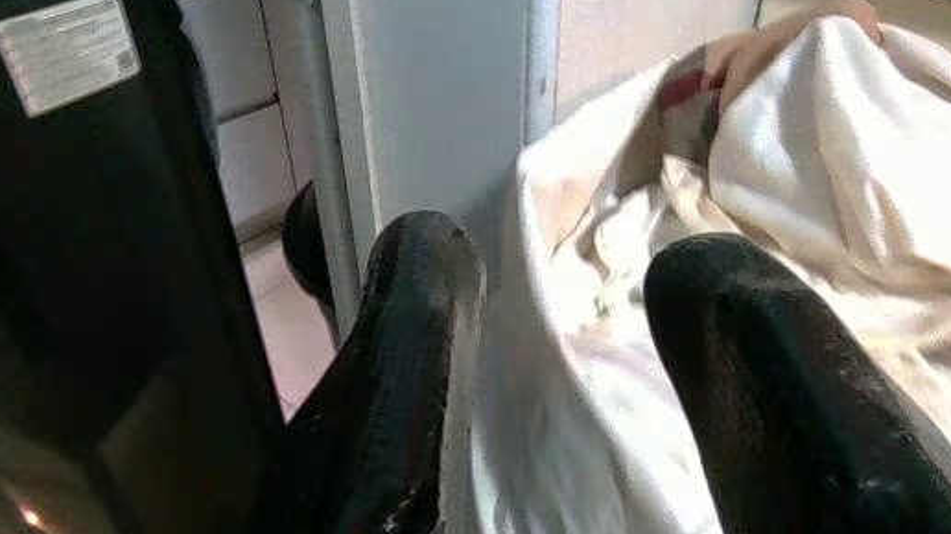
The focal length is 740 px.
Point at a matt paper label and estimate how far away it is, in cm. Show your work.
Pixel: (65, 52)
Edge pixels: (8, 72), (132, 30)
Apparent size = √((132 − 8)² + (72 − 30)²) = 131 px
True size ≈ 6.4 cm
Depth = focal length × true size ÷ apparent size = 740 × 6.4 ÷ 131 = 36.2 cm
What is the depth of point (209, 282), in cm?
51.0
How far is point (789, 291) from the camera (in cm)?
7.9
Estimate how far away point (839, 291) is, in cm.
27.6
